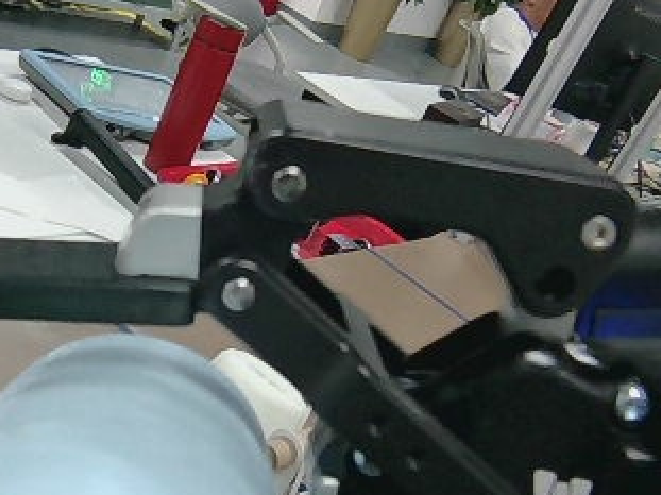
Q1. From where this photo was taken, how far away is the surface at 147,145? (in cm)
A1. 136.3 cm

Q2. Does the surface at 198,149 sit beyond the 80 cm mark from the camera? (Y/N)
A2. Y

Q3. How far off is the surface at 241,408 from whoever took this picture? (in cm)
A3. 19.3 cm

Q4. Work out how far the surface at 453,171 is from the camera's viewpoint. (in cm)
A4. 14.9 cm

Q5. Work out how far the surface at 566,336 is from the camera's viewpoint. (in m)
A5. 0.169 m

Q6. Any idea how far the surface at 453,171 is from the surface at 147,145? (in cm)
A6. 125.1 cm

